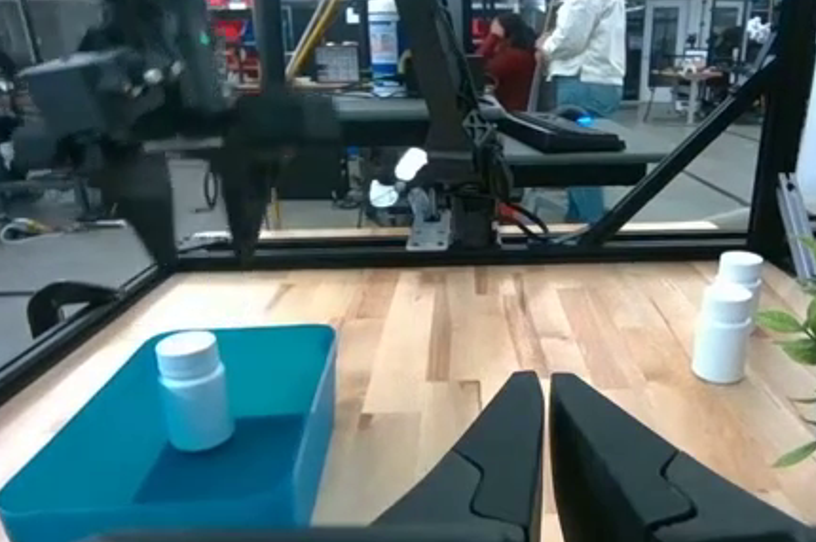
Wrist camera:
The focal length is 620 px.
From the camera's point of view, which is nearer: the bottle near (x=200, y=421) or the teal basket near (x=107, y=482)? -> teal basket
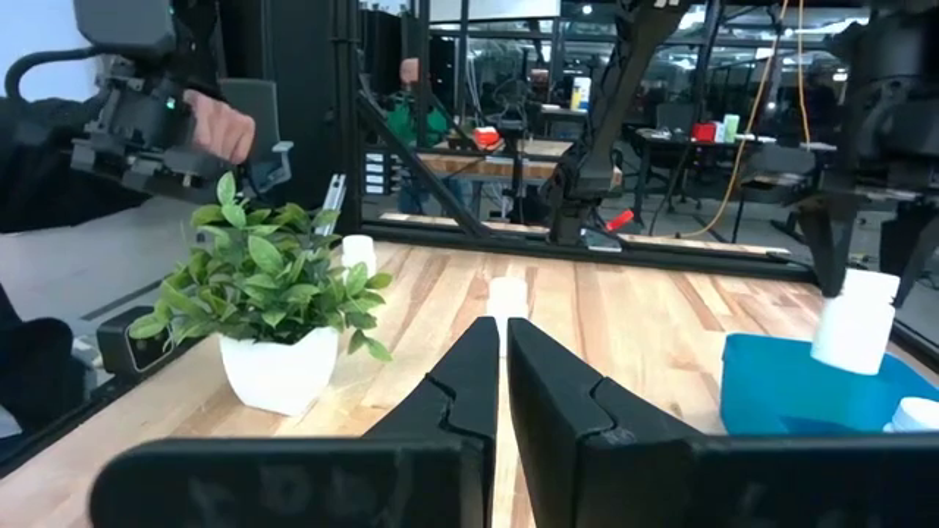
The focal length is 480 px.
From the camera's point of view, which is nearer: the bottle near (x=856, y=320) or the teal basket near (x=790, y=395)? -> bottle
